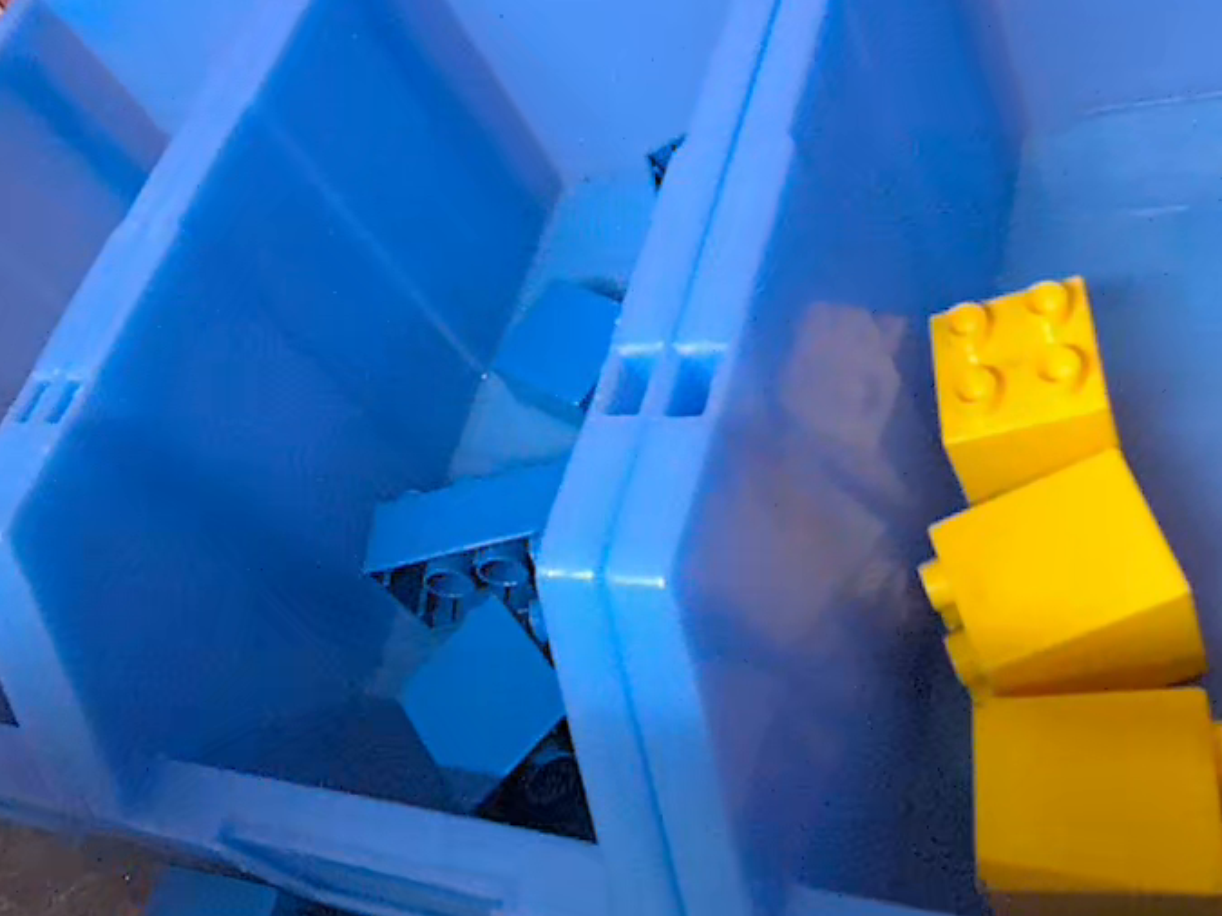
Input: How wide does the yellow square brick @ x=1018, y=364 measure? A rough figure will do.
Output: about 3 cm
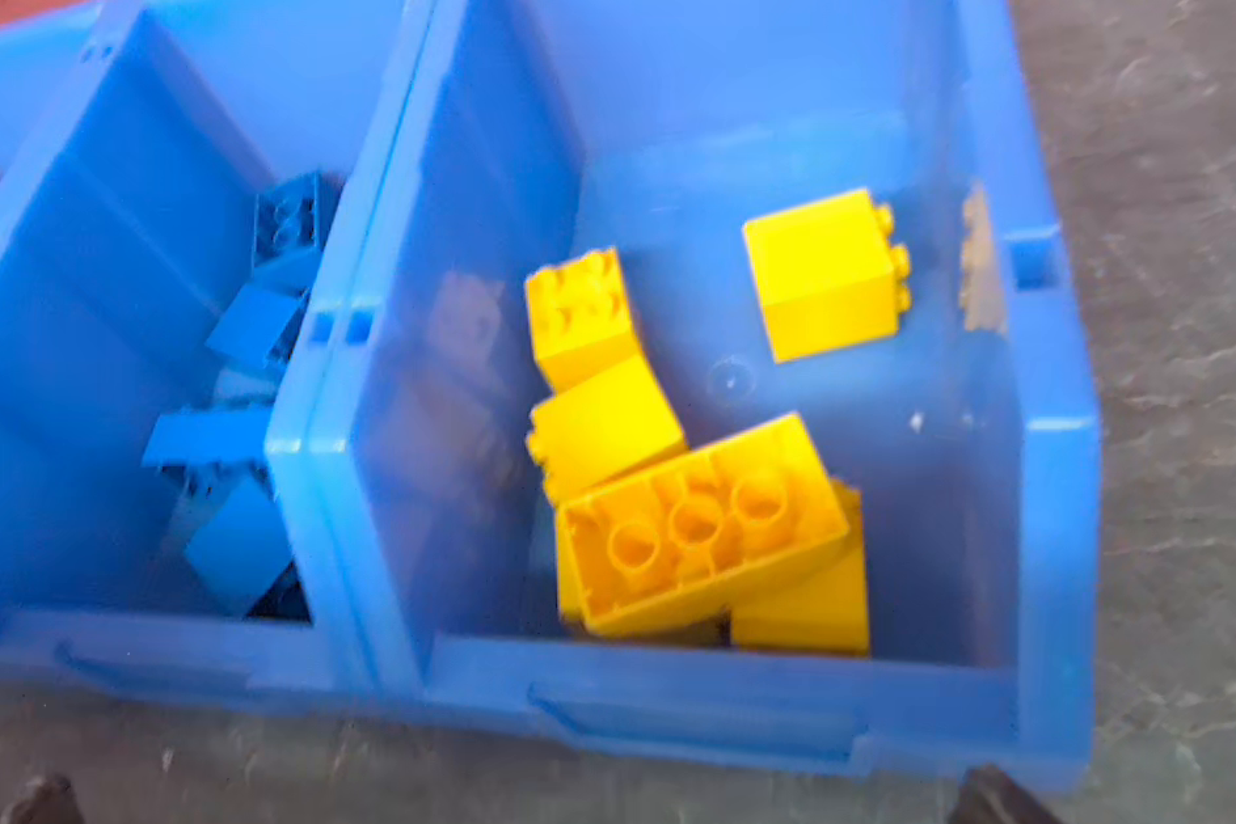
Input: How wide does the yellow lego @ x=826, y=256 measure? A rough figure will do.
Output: about 4 cm
